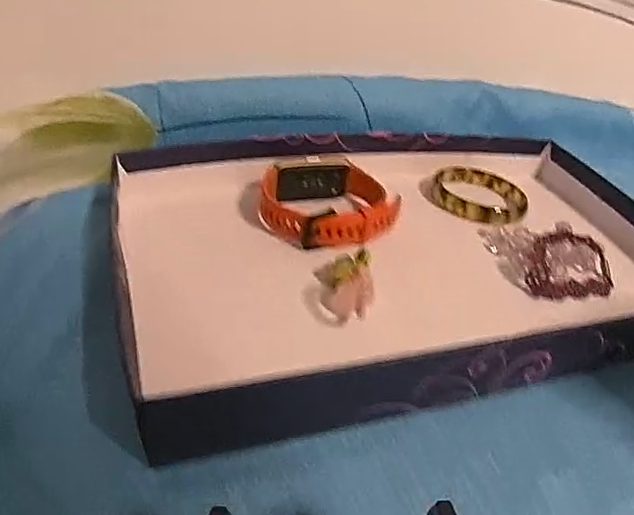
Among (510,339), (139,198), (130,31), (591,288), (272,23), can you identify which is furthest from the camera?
(272,23)

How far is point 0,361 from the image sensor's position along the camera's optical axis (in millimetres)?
189

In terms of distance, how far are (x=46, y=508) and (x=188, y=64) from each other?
1.000ft

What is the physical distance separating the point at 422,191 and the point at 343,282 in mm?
125

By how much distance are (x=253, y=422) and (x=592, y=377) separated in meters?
0.147

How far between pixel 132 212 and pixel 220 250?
0.208 ft

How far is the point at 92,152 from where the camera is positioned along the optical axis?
0.343 m

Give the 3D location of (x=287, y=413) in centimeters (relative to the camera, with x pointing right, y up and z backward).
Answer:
(-0.9, -4.7, -16.3)

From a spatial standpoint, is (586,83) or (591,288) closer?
(591,288)

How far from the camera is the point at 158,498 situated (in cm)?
14.9

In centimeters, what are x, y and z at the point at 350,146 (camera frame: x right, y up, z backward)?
(2.0, 6.8, -33.1)

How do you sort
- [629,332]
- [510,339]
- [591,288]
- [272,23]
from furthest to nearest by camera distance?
[272,23] > [591,288] > [629,332] > [510,339]

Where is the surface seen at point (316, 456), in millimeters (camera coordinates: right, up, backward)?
(0, -63, -168)

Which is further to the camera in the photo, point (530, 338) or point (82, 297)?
point (82, 297)

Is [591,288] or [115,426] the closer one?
[115,426]

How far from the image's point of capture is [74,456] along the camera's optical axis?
0.157m

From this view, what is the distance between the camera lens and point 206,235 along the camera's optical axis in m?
0.272

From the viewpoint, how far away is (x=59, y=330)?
206mm

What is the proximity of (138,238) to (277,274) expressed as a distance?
2.97 inches

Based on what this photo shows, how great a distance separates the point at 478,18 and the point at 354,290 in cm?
30.0

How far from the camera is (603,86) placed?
0.484 metres

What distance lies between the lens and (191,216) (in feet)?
0.938

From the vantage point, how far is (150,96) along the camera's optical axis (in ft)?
1.146
